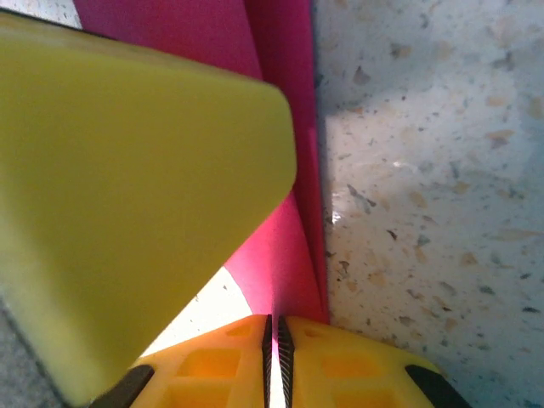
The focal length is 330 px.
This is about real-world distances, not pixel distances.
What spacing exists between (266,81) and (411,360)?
6.1 centimetres

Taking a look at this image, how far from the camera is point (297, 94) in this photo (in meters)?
0.064

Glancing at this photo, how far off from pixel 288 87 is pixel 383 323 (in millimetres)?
53

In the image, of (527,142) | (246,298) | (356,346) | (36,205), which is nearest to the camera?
(36,205)

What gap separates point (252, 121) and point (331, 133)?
2.7 centimetres

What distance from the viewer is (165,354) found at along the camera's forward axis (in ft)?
0.219

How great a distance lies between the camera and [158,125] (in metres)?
0.032

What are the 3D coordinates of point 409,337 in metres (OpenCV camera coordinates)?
(0.028, 0.027, 0.069)

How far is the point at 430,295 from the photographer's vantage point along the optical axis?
0.207ft

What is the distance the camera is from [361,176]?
64 mm

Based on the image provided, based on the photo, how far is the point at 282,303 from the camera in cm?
8.7

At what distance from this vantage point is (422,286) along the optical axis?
0.063 metres

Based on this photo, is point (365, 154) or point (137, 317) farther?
point (365, 154)

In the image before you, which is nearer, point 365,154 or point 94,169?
point 94,169

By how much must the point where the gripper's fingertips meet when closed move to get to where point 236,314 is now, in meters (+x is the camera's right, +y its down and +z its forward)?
(-0.013, 0.000, 0.015)

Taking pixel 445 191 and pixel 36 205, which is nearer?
pixel 36 205

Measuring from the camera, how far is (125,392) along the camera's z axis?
5.4cm

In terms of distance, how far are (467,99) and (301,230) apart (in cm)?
4.0

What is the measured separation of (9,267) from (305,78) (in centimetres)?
5.4

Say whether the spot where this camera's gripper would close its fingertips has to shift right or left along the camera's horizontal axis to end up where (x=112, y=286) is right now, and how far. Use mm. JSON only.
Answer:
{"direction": "left", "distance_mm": 16}

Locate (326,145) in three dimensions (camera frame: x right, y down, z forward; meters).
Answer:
(0.011, -0.012, 0.067)

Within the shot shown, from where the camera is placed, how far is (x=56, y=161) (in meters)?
0.026

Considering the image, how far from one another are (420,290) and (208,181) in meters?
0.048

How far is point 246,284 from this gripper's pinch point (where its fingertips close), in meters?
0.016

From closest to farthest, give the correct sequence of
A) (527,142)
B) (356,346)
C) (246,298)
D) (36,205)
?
(36,205) < (527,142) < (356,346) < (246,298)

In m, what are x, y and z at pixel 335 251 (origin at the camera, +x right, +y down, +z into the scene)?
(0.014, 0.010, 0.074)
